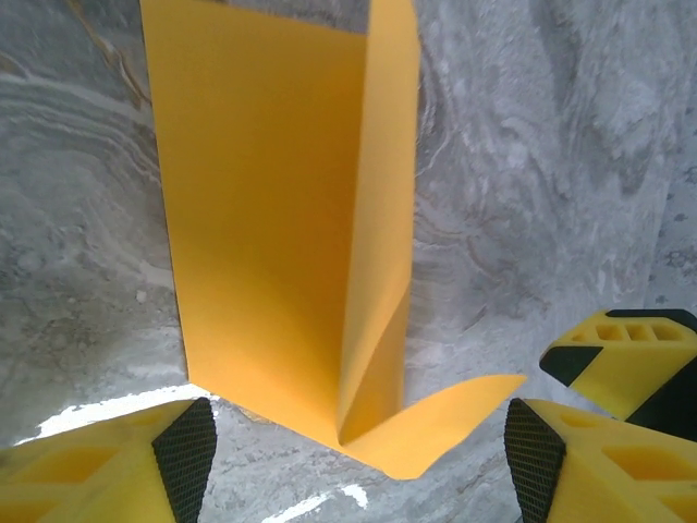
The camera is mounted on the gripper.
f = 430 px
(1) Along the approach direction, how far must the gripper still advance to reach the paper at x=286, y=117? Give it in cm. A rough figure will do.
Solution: around 6 cm
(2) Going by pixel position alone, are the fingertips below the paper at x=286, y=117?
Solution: yes
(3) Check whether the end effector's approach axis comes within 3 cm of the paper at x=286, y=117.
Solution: no
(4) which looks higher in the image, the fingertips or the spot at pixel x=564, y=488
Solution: the fingertips
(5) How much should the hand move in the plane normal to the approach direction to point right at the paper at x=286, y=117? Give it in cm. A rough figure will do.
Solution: left 2 cm / up 6 cm
